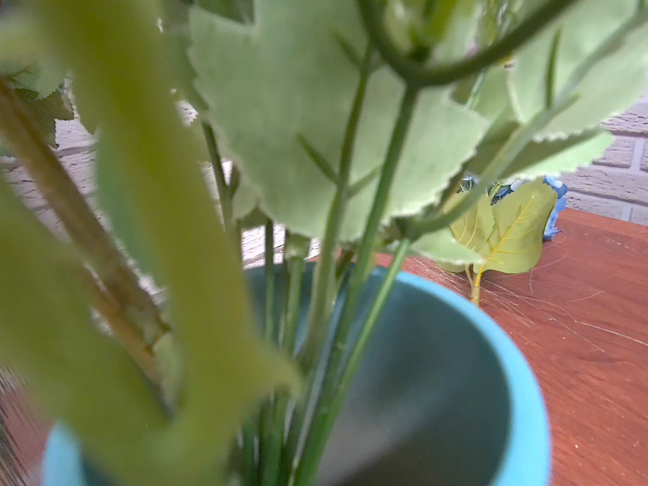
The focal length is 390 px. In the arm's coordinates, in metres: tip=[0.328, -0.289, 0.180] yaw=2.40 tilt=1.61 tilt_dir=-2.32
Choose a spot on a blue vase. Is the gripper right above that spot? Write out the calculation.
Blue vase: at (521, 407)
Where the gripper would land: below the picture
Gap right in the picture ≈ 0.040 m
Gap up in the picture ≈ -0.014 m, ignoring height (the point only appears above the landing spot because of the viewpoint)
Picture right, in the arm's axes = (cos(yaw), sin(yaw)) = (cos(2.40), sin(2.40)) = (-0.737, 0.675)
Picture up, in the arm's axes = (-sin(yaw), cos(yaw)) = (-0.675, -0.737)
Move = gap right × picture right + gap up × picture up = 0.040 × (-0.737, 0.675) + (-0.014) × (-0.675, -0.737) = (-0.020, 0.037) m
New position = tip + move = (0.328, -0.289) + (-0.020, 0.037) = (0.308, -0.252) m
Distance to move = √((-0.020)² + 0.037²) = 0.042 m
Lined up (within 0.02 m)? 0.042 ≥ 0.02, so no
